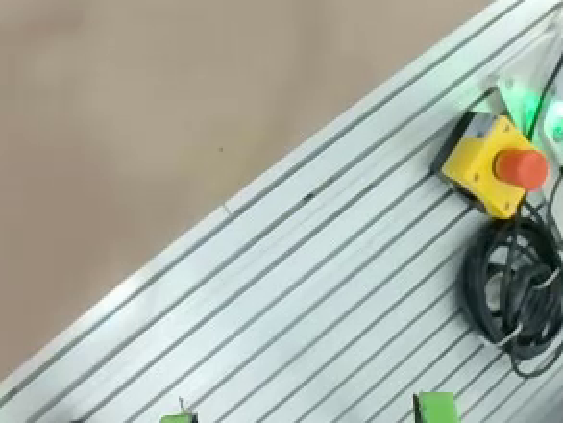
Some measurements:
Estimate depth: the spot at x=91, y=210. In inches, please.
About 16.2 in

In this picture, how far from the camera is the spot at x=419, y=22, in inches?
About 18.9 in

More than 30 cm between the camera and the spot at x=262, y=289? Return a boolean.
True

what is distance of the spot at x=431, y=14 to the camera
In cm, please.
About 48.3 cm

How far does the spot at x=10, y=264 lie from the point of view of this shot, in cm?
About 39.7 cm

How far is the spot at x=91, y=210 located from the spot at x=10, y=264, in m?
About 0.059 m

